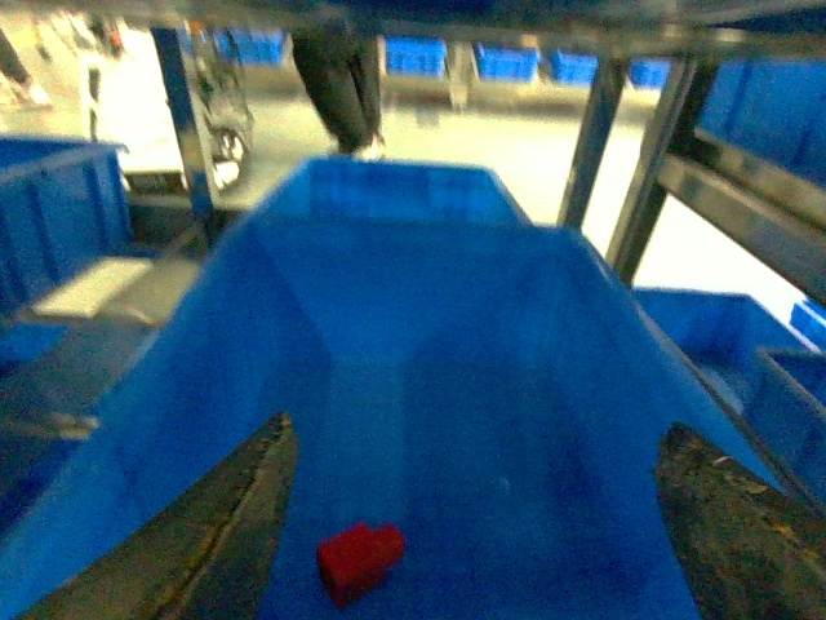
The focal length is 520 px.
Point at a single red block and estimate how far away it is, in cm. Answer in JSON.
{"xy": [359, 559], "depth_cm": 33.4}
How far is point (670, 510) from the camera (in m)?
0.093
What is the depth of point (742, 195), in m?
0.674
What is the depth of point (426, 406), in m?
0.523
